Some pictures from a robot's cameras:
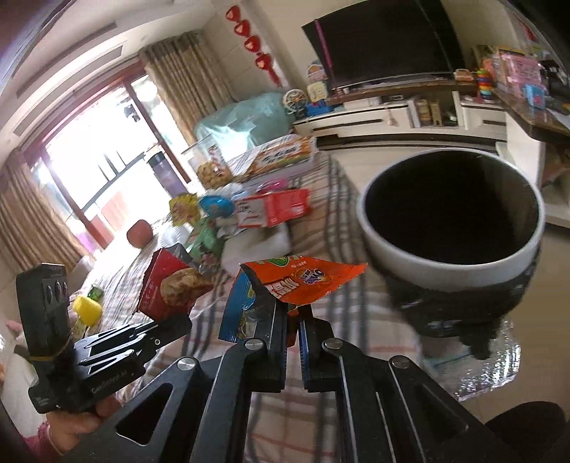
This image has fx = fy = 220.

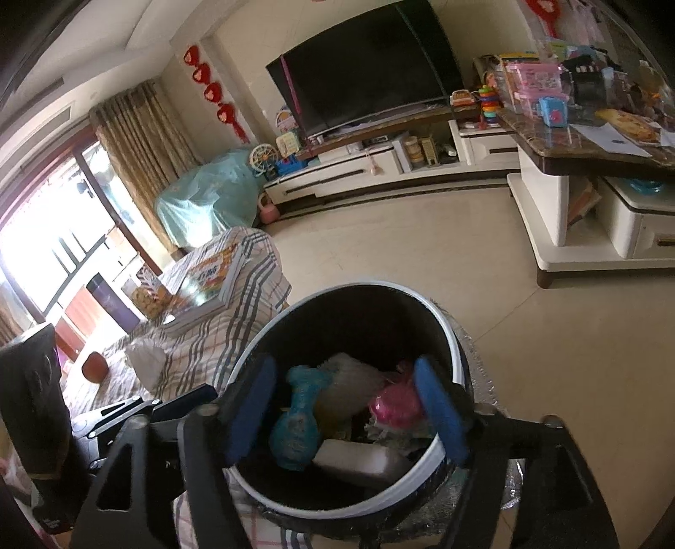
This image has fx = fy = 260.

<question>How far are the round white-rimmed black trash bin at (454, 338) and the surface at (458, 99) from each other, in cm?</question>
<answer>147.0 cm</answer>
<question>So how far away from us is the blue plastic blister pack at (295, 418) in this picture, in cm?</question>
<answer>21.0 cm</answer>
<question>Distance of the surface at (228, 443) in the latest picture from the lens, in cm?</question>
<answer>7.0 cm</answer>
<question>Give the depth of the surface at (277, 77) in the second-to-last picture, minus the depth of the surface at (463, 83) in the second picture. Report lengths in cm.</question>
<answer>85.3 cm</answer>
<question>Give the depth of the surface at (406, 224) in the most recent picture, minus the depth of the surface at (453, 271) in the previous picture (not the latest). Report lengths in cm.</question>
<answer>117.1 cm</answer>
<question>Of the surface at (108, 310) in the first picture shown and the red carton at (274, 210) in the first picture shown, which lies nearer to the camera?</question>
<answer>The red carton at (274, 210) in the first picture shown</answer>
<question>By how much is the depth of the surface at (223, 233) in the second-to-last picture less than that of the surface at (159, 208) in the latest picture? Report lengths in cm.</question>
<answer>168.3 cm</answer>
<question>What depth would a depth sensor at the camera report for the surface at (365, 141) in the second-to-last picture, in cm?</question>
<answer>160.3 cm</answer>
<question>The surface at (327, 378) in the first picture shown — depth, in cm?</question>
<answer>6.6 cm</answer>
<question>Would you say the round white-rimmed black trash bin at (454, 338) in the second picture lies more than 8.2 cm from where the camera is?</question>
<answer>Yes</answer>
